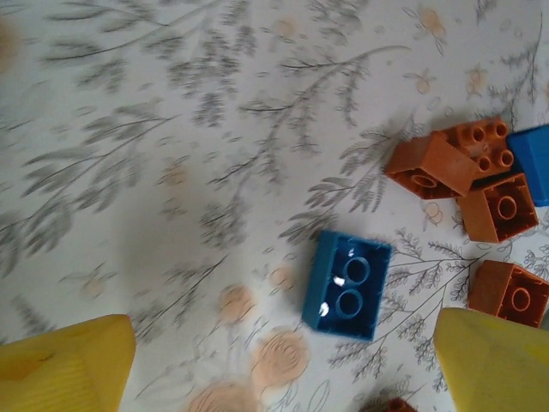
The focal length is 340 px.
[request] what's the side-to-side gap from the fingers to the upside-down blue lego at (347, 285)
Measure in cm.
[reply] right: 3.2
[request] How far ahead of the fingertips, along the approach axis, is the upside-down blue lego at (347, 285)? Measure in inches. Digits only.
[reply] 2.4
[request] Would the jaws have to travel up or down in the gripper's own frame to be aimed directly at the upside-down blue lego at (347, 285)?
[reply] down
